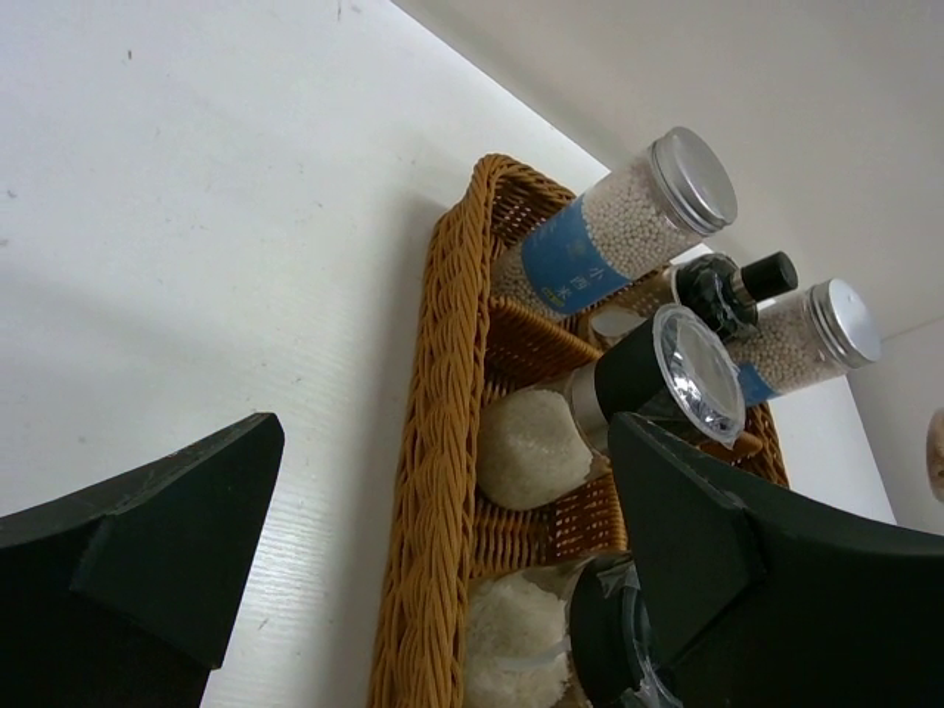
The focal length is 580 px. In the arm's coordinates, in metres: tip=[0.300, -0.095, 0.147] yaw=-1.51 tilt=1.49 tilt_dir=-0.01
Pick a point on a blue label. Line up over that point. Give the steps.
Blue label: pixel (568, 273)
Going straight down, the gripper lands at: (253, 543)
Offset right in the image ~ 0.123 m
Offset up in the image ~ 0.156 m
Image right, in the arm's axes = (cos(yaw), sin(yaw)) = (cos(-1.51), sin(-1.51)) = (0.061, -0.998)
Image up, in the arm's axes = (-sin(yaw), cos(yaw)) = (0.998, 0.061)
Move = offset right * image right + offset up * image up = 0.123 * (0.061, -0.998) + 0.156 * (0.998, 0.061) = (0.163, -0.113) m
New position = tip + move = (0.300, -0.095) + (0.163, -0.113) = (0.463, -0.208) m
Length of the move = sqrt(0.163**2 + (-0.113)**2) = 0.198 m
Already lined up (within 0.02 m)? 0.198 >= 0.02, so no
